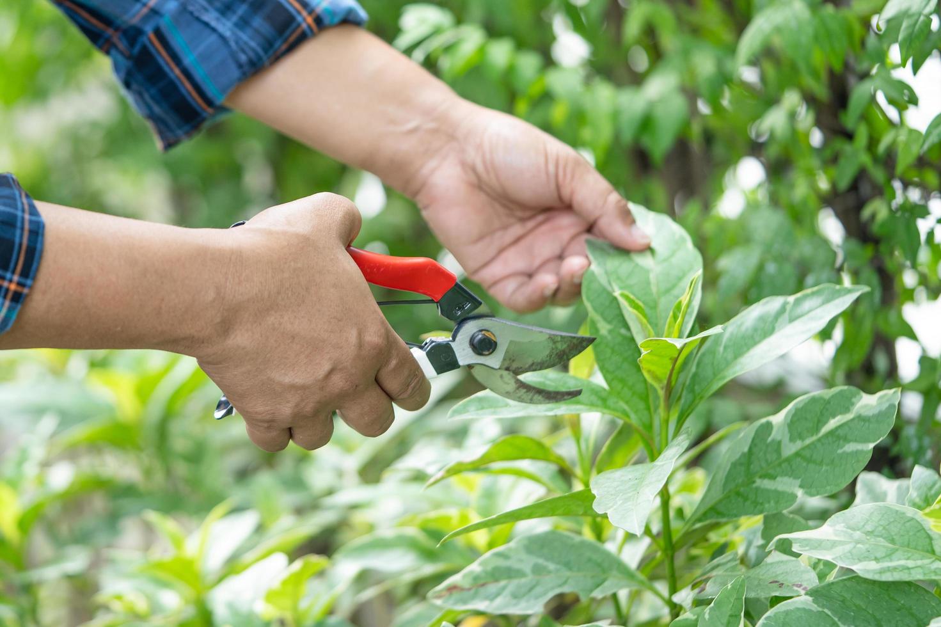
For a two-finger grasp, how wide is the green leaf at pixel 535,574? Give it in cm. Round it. ~4 centimeters
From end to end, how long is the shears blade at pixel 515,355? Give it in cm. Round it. ~7 centimeters
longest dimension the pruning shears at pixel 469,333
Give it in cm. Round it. ~19 centimeters
